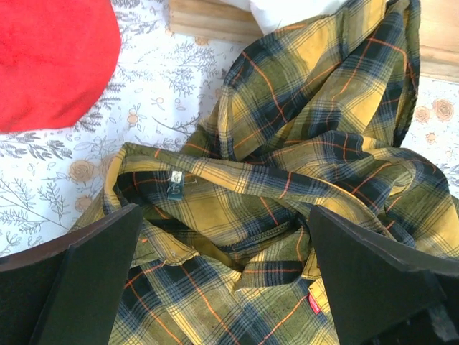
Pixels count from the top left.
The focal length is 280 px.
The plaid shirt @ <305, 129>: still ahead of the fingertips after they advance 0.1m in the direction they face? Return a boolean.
true
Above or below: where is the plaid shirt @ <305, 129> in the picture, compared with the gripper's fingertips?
In the picture, the plaid shirt @ <305, 129> is above the gripper's fingertips.
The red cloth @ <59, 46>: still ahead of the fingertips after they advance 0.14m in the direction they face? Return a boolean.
true
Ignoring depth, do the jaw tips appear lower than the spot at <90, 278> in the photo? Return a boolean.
False.
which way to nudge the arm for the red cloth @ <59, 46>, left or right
From what I can see, left.
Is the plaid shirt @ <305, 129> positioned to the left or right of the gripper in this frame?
Right!
